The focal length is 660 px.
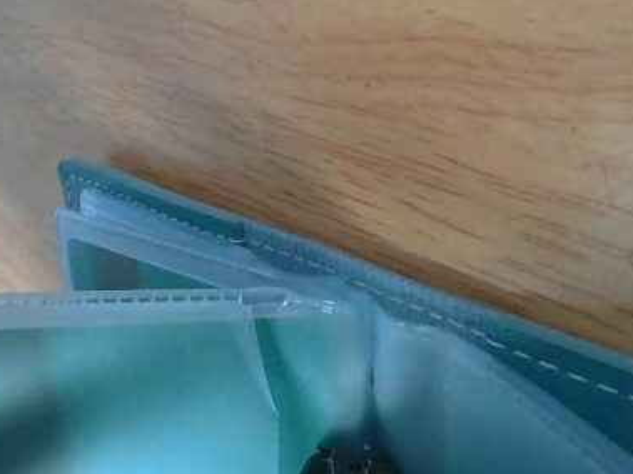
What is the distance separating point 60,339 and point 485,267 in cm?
5.1

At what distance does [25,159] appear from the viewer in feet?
0.551

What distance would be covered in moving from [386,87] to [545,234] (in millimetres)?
25

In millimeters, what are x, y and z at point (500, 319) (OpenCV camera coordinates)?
(20, 9, 71)

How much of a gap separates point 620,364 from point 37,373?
6.7cm

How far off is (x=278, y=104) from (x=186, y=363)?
3.7 centimetres

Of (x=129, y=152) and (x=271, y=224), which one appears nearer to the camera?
(x=271, y=224)

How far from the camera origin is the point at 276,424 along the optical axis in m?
0.094

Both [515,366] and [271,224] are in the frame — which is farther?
[271,224]

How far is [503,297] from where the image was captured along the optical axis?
72 millimetres

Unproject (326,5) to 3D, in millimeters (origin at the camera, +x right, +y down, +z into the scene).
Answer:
(1, -28, 80)

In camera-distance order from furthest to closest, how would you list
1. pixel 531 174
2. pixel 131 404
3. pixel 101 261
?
1. pixel 101 261
2. pixel 131 404
3. pixel 531 174

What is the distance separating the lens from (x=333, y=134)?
0.085 m

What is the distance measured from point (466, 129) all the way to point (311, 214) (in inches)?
1.14

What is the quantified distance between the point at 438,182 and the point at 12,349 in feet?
0.178

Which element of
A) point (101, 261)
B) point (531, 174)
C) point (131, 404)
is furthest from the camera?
point (101, 261)

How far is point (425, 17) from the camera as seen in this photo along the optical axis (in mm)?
70

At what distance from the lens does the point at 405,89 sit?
0.075m

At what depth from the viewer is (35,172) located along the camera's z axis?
0.166 metres

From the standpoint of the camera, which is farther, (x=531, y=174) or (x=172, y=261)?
(x=172, y=261)

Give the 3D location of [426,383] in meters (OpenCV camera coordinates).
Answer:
(0.014, 0.018, 0.079)

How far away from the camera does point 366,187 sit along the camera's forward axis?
0.272 feet

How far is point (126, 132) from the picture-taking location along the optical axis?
12.6 cm
